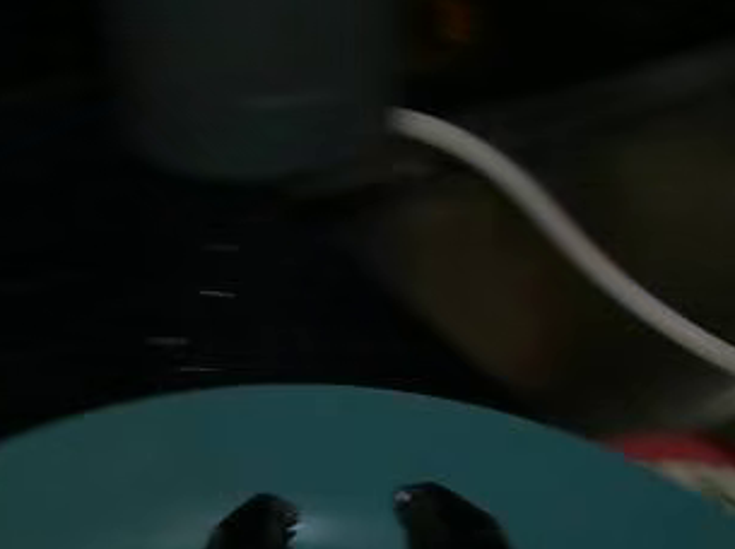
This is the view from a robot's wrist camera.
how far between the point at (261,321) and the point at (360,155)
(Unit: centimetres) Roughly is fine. 12 centimetres
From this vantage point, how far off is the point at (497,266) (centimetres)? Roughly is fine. 44 centimetres
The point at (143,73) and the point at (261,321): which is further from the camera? The point at (143,73)
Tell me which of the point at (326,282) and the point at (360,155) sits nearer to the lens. The point at (326,282)
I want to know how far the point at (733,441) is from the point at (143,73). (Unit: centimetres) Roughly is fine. 36 centimetres
